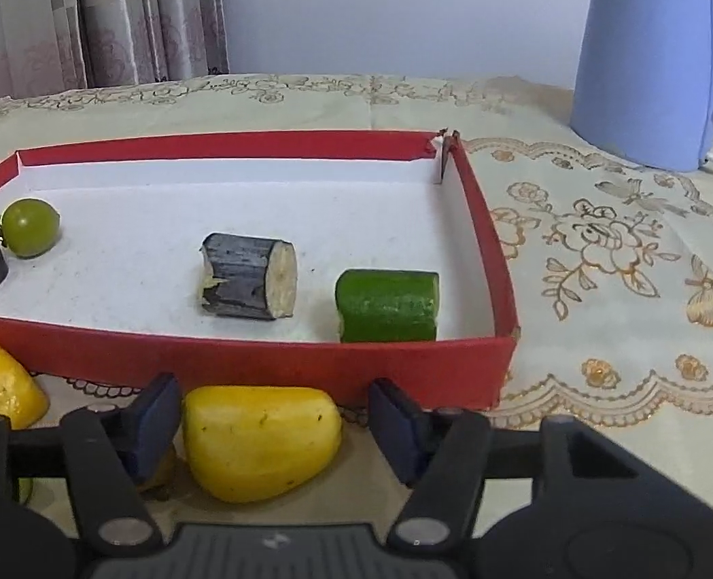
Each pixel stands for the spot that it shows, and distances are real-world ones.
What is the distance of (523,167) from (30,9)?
2.832 ft

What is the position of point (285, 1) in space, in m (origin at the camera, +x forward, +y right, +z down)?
(1.095, -0.154, -0.709)

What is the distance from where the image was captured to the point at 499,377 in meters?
0.17

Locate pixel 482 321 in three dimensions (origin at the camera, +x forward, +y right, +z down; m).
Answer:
(0.204, 0.052, 0.013)

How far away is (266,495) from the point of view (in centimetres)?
14.5

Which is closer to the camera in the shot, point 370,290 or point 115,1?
point 370,290

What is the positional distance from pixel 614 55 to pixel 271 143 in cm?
32.3

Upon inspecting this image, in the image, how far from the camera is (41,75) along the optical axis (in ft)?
2.38

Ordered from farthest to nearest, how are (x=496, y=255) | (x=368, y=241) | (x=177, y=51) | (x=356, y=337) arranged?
(x=177, y=51) → (x=368, y=241) → (x=496, y=255) → (x=356, y=337)

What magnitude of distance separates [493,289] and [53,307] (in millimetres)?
202

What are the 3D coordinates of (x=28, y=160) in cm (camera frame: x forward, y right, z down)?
(31.2, -24.3, -9.7)

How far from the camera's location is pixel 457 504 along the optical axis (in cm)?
6.7

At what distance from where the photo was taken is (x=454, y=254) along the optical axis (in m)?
0.26

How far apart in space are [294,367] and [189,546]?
109 millimetres

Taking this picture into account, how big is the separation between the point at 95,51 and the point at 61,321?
83.9 cm

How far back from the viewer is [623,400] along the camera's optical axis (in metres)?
0.19

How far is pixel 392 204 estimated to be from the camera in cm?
29.7

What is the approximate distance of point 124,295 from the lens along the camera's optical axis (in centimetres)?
22.5

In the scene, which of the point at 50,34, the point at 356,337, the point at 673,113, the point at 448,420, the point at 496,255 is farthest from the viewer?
the point at 50,34

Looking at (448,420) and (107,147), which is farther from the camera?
(107,147)

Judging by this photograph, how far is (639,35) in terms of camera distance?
355 millimetres

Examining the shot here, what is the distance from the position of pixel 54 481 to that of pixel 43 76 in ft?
2.88

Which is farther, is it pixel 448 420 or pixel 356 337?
pixel 356 337
